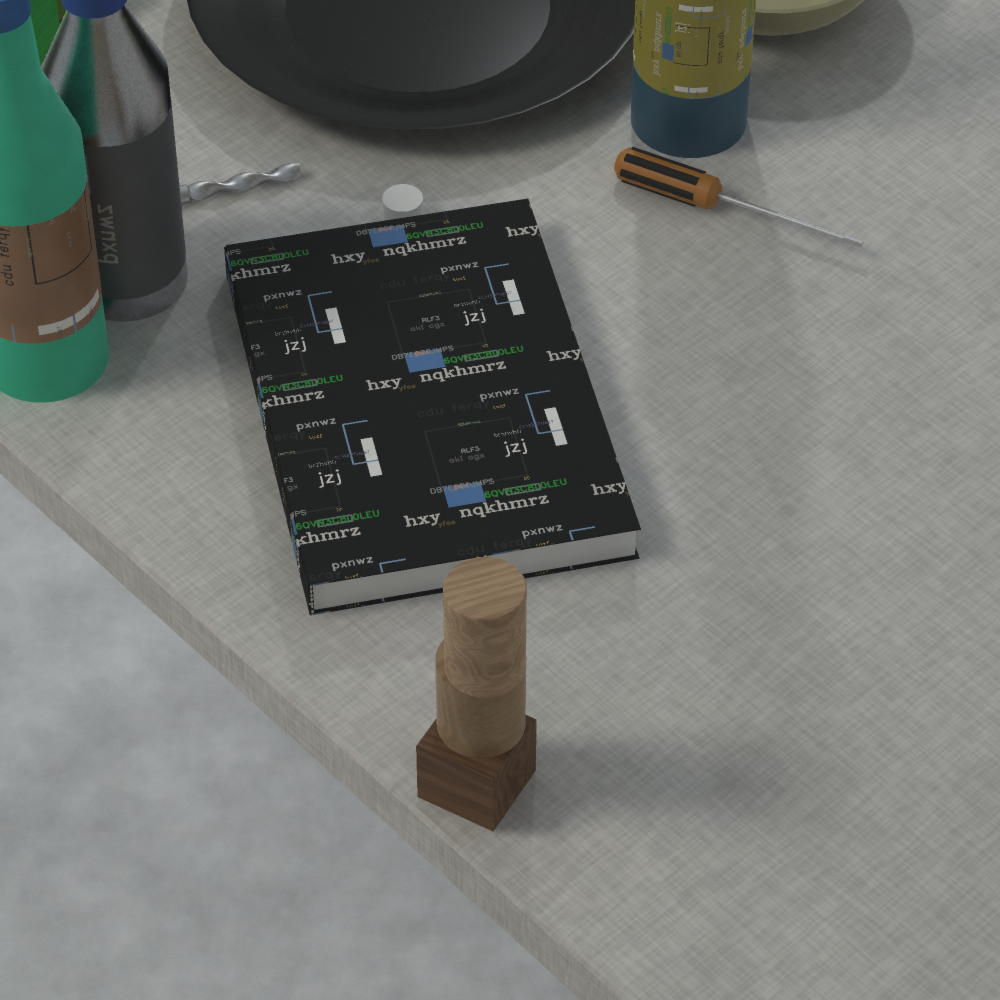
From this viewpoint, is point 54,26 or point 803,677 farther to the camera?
point 54,26

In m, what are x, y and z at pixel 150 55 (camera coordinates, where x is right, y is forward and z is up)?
(-0.160, 1.498, 0.204)

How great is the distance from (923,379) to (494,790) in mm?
337

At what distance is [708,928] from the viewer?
1354 millimetres

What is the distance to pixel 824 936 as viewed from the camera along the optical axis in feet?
4.43

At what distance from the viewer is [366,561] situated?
1.46 meters

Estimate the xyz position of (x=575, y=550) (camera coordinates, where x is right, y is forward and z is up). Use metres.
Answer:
(0.034, 1.478, -0.023)

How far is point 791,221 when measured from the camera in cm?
162.4

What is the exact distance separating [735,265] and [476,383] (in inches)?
6.47

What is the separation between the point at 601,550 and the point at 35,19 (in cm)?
43.3

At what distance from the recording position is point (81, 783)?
2374 millimetres

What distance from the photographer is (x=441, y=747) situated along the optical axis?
1.37 m

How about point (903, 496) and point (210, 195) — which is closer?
point (903, 496)

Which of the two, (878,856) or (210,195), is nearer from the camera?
(878,856)

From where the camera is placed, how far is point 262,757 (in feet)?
7.84

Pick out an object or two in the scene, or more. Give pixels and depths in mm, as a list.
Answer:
- cap (402, 202): 1624 mm
- screwdriver (693, 186): 1633 mm

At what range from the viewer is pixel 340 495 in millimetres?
1486

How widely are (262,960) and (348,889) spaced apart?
8.3 centimetres
